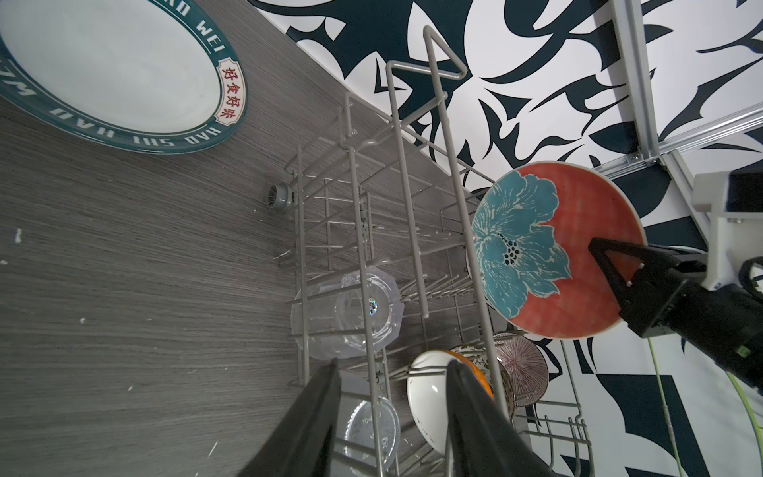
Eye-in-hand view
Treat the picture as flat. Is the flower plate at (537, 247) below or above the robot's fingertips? Above.
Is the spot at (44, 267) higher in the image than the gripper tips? Yes.
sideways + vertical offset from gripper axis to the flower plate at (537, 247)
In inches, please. Right by 8.2in / down by 4.0in.
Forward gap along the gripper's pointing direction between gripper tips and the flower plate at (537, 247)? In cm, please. 26.2cm.
